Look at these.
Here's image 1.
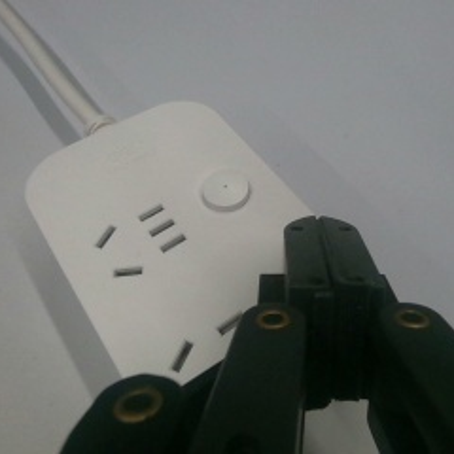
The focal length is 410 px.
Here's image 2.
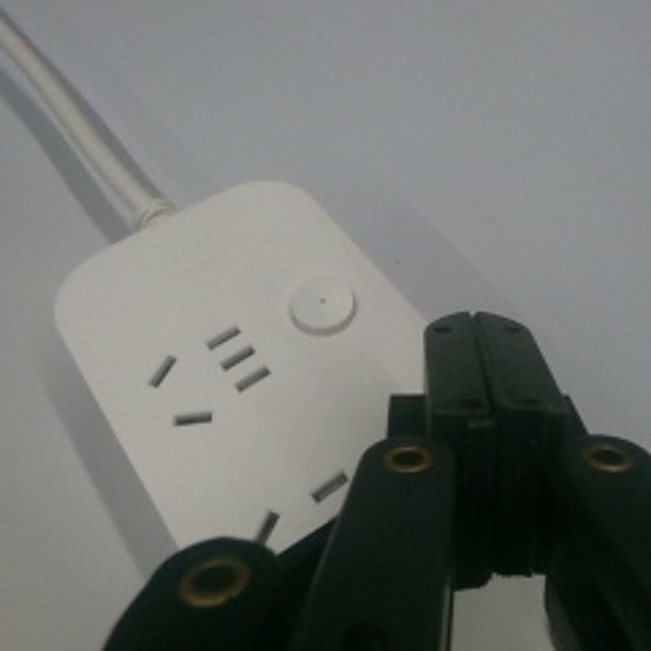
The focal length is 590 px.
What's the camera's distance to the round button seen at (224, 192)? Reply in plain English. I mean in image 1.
The depth of the round button seen at (224, 192) is 125mm.
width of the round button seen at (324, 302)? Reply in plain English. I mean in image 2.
The round button seen at (324, 302) is roughly 15mm across.
